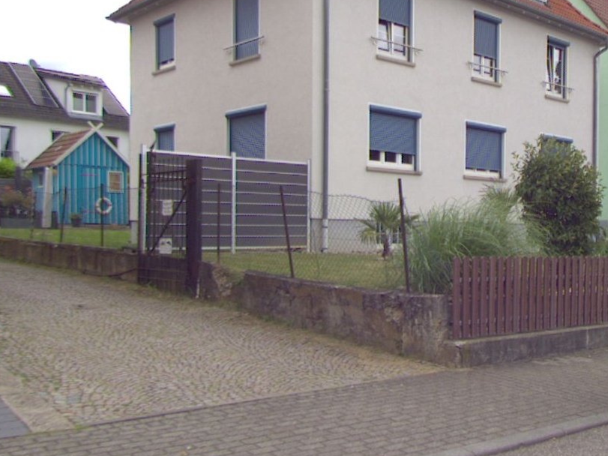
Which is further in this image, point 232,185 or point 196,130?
point 196,130

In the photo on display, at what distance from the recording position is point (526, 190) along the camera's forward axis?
1092cm

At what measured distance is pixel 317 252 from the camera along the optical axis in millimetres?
14045

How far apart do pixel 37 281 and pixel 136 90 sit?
10.4 metres

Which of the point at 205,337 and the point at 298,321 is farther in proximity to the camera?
the point at 298,321

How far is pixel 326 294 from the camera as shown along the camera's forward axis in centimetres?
928

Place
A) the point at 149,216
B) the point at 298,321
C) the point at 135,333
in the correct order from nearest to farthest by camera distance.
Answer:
the point at 135,333 → the point at 298,321 → the point at 149,216

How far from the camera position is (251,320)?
33.0 ft

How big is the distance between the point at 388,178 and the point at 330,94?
94.5 inches

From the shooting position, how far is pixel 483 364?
306 inches

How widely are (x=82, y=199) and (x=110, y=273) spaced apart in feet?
56.6

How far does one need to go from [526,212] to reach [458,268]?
10.1 feet

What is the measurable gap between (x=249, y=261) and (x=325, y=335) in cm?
321

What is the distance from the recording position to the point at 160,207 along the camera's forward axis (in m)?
12.5

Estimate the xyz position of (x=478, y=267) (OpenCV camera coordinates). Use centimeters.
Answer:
(191, 41, 796)

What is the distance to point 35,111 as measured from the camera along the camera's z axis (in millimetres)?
45666

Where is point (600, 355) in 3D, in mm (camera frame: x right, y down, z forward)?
(3491, 1453, 8390)

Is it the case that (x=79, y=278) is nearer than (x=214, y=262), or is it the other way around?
(x=214, y=262)

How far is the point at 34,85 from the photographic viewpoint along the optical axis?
157ft

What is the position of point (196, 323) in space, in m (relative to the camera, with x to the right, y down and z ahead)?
(-1.35, 1.19, 9.85)

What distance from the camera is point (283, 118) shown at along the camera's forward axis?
661 inches

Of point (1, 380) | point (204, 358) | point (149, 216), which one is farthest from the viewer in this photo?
point (149, 216)

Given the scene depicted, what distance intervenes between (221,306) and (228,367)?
11.8 feet
